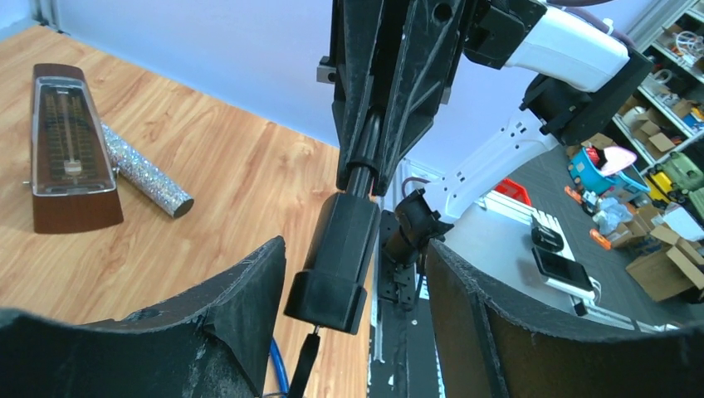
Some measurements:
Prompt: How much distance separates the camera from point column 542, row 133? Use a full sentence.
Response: In camera coordinates, point column 542, row 133 has a depth of 465 mm.

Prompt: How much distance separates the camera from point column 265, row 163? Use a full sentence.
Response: In camera coordinates, point column 265, row 163 has a depth of 681 mm.

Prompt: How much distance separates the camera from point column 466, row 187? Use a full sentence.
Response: In camera coordinates, point column 466, row 187 has a depth of 536 mm.

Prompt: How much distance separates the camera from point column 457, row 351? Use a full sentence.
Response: In camera coordinates, point column 457, row 351 has a depth of 99 mm.

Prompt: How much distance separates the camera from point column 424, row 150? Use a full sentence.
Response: In camera coordinates, point column 424, row 150 has a depth of 881 mm.

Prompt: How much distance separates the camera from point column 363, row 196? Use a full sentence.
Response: In camera coordinates, point column 363, row 196 has a depth of 139 mm.

